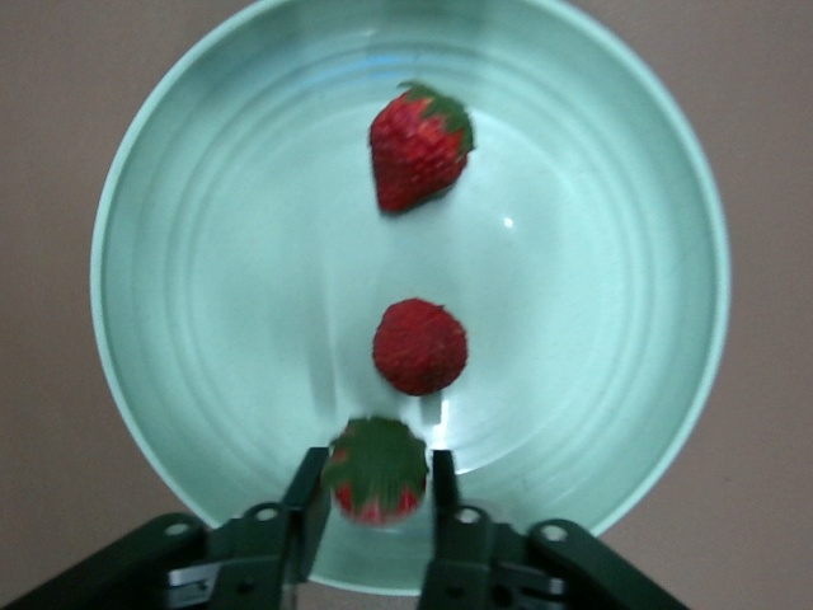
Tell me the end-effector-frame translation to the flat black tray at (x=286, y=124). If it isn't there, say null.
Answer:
null
